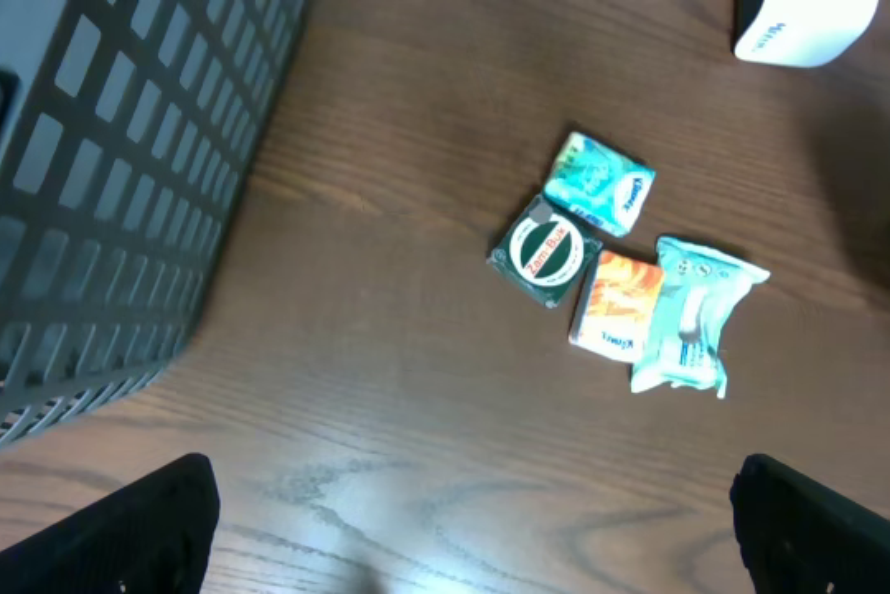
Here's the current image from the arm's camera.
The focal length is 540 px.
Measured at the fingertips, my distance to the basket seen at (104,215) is 20.8 cm.
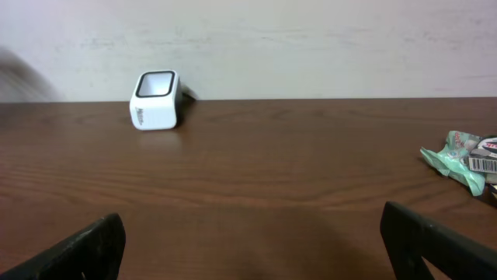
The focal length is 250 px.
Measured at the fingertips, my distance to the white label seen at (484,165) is 36.8 cm.
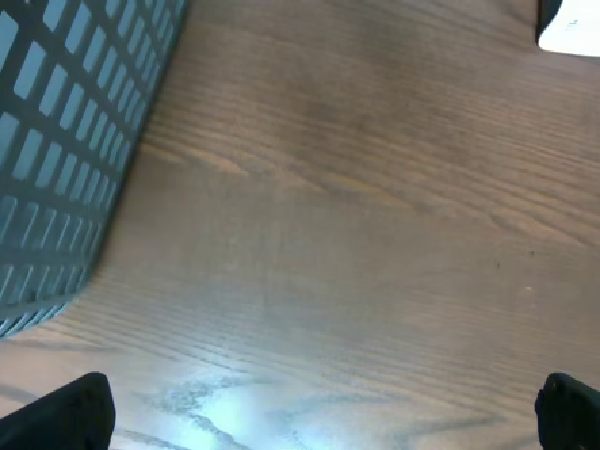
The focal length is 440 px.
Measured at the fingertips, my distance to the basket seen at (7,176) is 19.9 cm.
